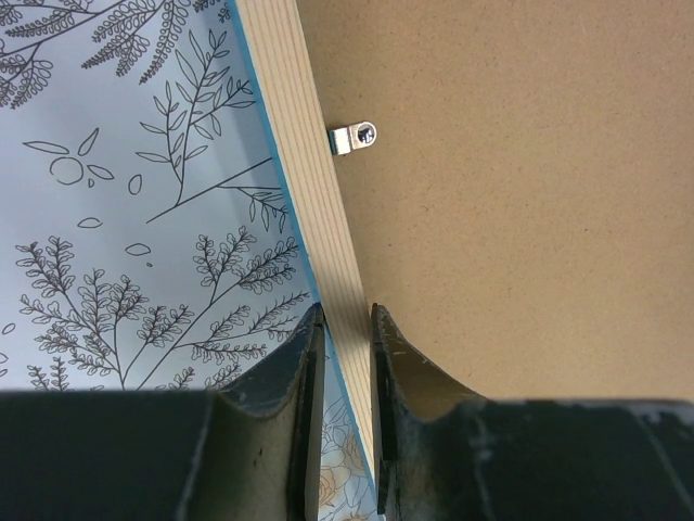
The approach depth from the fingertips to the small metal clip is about 3.1 cm.
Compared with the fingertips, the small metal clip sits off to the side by 0.3 cm to the right.
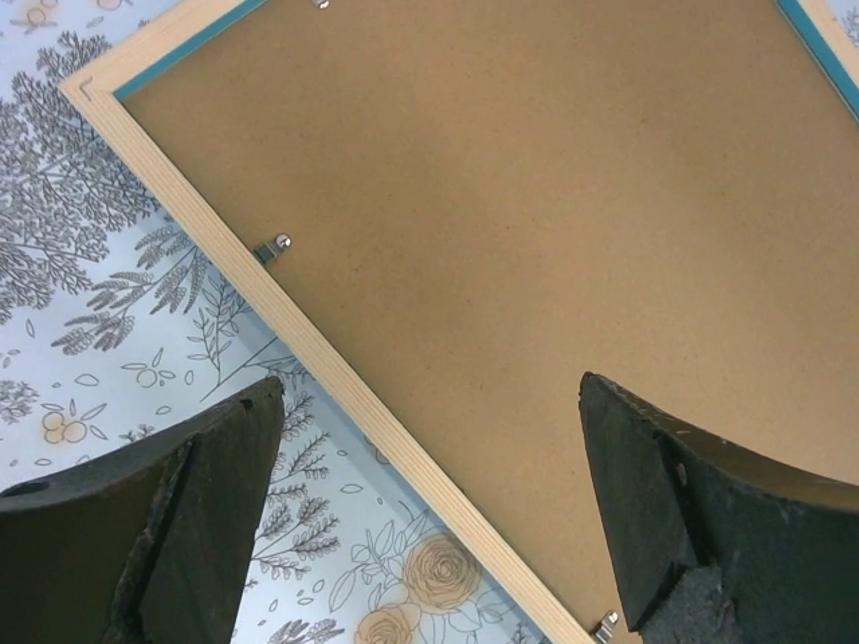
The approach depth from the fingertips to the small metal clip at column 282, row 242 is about 9.9 cm.
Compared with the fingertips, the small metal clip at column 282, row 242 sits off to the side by 6.7 cm to the left.
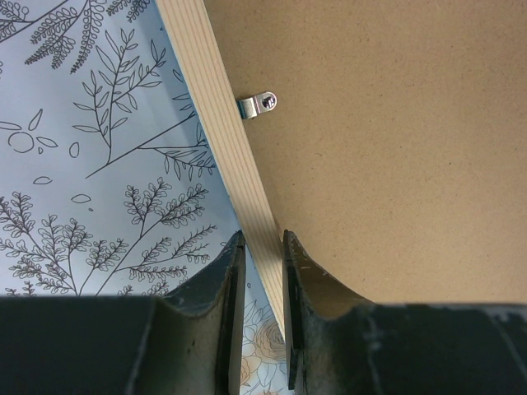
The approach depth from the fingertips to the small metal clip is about 2.8 cm.
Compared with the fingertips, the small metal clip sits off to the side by 0.4 cm to the left.
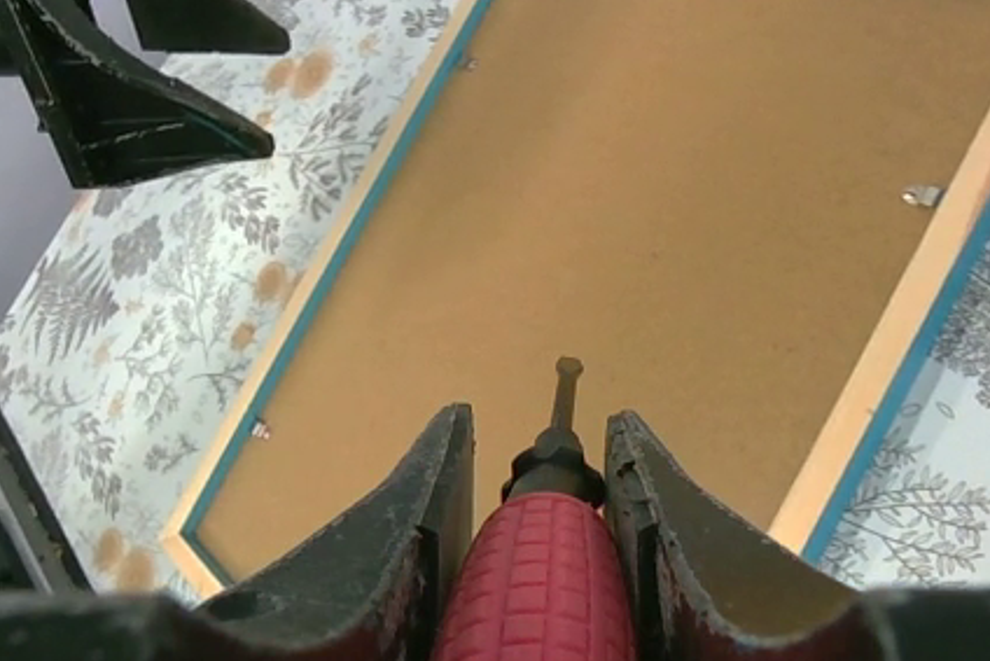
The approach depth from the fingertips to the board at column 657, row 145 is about 25.7 cm.
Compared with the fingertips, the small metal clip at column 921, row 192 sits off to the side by 14.6 cm to the right.
